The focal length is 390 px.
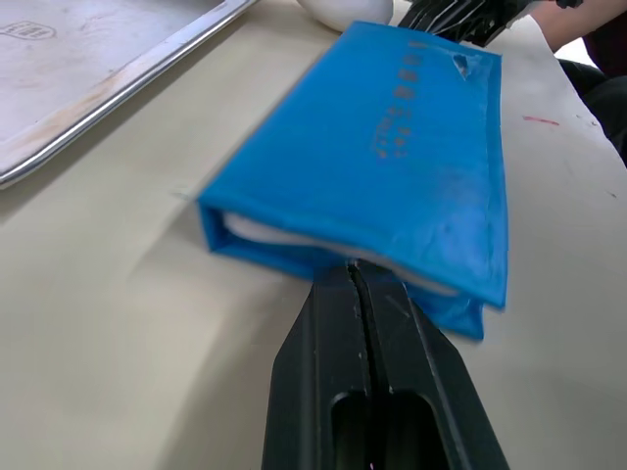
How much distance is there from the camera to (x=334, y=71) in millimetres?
155

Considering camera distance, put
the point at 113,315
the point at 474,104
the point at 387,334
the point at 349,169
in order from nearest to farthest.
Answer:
the point at 387,334, the point at 113,315, the point at 349,169, the point at 474,104

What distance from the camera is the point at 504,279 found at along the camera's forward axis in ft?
0.303

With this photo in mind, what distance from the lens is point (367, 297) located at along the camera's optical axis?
75 mm

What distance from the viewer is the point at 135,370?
0.270 ft

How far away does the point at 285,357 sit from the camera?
68mm

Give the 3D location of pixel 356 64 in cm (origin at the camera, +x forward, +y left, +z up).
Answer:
(16.3, -1.8, 7.3)

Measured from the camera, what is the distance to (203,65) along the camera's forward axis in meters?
0.188

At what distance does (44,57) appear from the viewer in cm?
17.6

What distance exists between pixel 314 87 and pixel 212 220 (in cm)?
7.2

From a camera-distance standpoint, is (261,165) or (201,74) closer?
(261,165)

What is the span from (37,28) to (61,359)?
19.7 cm

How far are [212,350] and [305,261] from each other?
0.032m

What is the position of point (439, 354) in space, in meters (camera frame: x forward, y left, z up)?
(0.063, -0.020, -0.020)

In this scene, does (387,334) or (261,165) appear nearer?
(387,334)

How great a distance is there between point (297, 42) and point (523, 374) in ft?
0.674

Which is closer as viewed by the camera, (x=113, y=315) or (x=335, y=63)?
(x=113, y=315)

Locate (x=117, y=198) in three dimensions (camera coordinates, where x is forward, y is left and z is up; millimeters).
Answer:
(116, 60, 11)

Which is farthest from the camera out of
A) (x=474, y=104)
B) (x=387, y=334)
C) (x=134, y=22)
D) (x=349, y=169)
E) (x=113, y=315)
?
(x=134, y=22)

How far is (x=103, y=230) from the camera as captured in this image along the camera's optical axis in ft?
0.349

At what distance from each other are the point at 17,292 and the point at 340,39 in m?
0.162

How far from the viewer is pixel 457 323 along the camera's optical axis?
0.101 meters

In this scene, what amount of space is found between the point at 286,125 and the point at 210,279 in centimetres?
5.4
